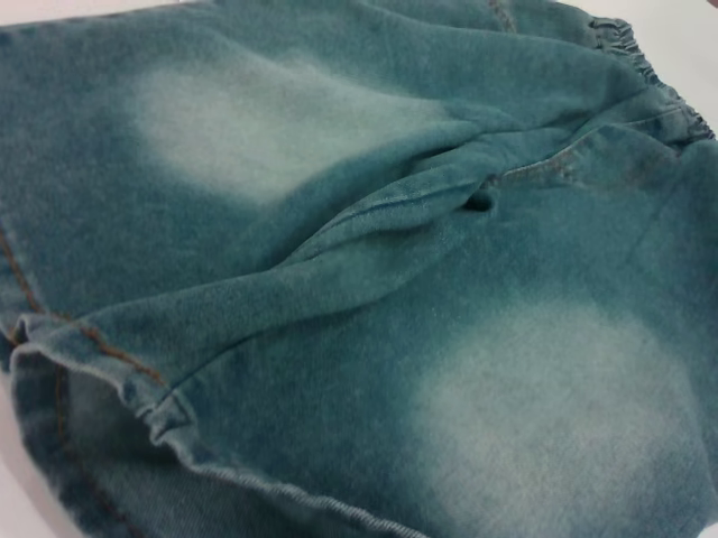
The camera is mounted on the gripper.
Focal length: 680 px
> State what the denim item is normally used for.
Wearing on the lower body.
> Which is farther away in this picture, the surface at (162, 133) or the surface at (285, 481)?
surface at (162, 133)
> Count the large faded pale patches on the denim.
There are two large faded pale patches.
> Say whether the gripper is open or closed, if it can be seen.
The gripper can't be clearly seen in this photo, so it isn't possible to tell.
